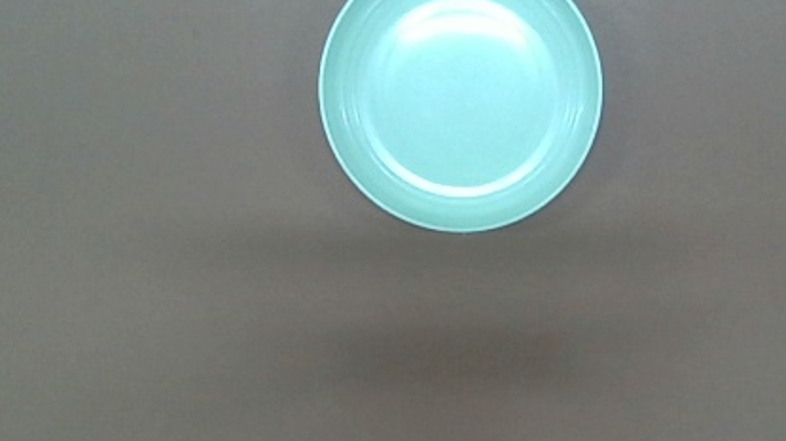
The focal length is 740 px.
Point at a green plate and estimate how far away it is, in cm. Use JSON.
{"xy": [461, 69], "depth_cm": 52.9}
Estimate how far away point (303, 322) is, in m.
0.57
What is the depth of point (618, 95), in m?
0.54
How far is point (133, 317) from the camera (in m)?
0.57
